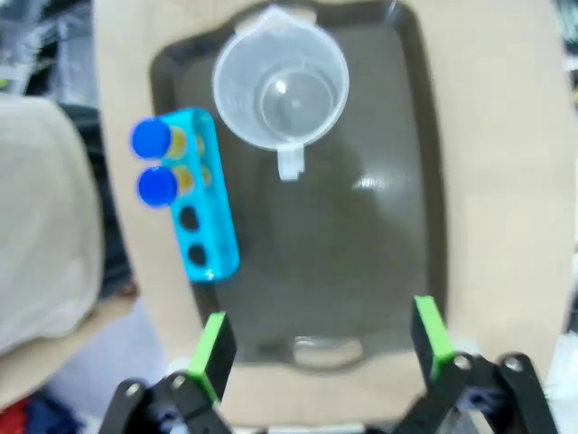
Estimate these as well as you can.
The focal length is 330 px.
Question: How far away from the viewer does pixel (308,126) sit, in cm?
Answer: 32.6 centimetres, roughly.

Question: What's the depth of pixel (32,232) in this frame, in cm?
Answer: 29.1 centimetres.

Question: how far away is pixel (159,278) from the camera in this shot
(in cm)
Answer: That's 39.5 centimetres.

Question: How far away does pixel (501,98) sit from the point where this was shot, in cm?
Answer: 29.6 centimetres from the camera.

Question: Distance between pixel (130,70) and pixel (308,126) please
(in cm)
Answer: It comes to 22.9 centimetres.

